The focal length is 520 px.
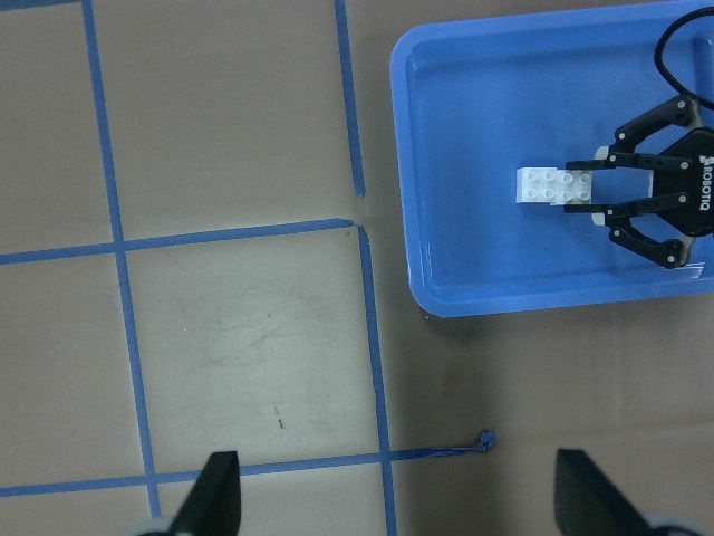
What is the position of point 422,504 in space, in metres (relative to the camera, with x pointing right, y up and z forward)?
(0.062, -0.242, 0.528)

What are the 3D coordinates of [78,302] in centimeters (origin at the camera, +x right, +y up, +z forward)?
(-28.3, -3.5, 51.5)

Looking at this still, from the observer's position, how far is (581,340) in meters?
0.514

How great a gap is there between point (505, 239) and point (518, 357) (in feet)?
0.390

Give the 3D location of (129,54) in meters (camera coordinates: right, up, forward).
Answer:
(-0.224, 0.206, 0.497)

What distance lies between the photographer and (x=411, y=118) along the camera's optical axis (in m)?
0.492

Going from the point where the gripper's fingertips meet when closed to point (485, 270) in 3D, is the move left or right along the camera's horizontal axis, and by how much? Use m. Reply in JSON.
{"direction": "right", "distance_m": 0.110}

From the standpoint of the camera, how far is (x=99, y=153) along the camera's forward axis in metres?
0.504

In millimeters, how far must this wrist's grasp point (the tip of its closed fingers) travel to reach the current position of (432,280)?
355

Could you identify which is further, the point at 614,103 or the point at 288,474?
the point at 288,474

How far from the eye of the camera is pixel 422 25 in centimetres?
46.1

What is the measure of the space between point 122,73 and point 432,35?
0.978 feet

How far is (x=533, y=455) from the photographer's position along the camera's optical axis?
1.716 feet

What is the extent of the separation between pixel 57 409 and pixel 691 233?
1.982 ft

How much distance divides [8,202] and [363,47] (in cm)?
38.1

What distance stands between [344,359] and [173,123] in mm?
285

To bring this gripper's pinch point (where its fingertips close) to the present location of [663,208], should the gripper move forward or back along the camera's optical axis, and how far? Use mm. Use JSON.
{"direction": "forward", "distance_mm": 238}

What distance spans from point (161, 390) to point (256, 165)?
245mm

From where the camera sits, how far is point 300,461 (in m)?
0.526

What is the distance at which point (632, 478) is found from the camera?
20.64 inches

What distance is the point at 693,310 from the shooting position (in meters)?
0.510

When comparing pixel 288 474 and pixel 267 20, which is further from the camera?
pixel 288 474

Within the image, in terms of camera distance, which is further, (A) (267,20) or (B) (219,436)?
(B) (219,436)

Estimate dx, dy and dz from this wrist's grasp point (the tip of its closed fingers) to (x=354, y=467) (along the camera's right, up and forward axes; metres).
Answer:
(-0.020, -0.145, 0.365)

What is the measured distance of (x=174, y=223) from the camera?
509 millimetres
